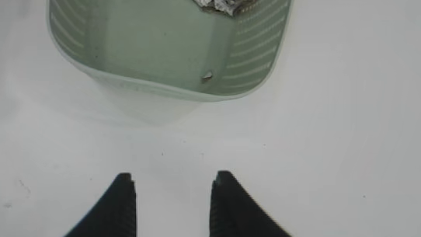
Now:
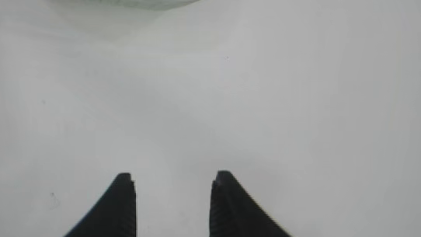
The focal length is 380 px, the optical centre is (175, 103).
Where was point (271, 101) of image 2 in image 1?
[308, 190]
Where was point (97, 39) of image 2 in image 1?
[142, 124]
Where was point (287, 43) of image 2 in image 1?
[322, 134]
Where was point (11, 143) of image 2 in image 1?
[56, 219]
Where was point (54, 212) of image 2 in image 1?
out of view
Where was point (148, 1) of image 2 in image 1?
[193, 97]
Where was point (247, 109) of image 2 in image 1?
[283, 197]
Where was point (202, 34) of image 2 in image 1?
[239, 122]
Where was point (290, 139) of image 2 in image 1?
[328, 231]
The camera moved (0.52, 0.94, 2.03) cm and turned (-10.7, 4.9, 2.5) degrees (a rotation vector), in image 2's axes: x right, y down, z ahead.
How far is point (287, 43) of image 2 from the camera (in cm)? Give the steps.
Match in image 1: (322, 134)
Lens distortion: small
With the camera's turn undone = (322, 134) rotated by (10.7, -4.9, -2.5) degrees = (286, 57)
Parallax in y = 57 - 43 = 14 px
Pixels from centre = 57 - 103 = -46 px
Depth = (focal length * move down - pixels from centre * move ahead) / parallax = (380 * 0.94 - (-46) * 2.03) / 14 = (357.2 - (-93.38)) / 14 = 450.58 / 14 = 32.2 cm
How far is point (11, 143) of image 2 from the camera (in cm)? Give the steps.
Match in image 1: (56, 219)
Lens distortion: small
With the camera's turn undone = (56, 219) rotated by (10.7, -4.9, -2.5) degrees = (28, 153)
Parallax in x = 28 - 11 = 17 px
Pixels from centre = 28 - 175 = -147 px
Depth = (focal length * move right - pixels from centre * move ahead) / parallax = (380 * 0.52 - (-147) * 2.03) / 17 = (197.6 - (-298.41)) / 17 = 496.01 / 17 = 29.2 cm
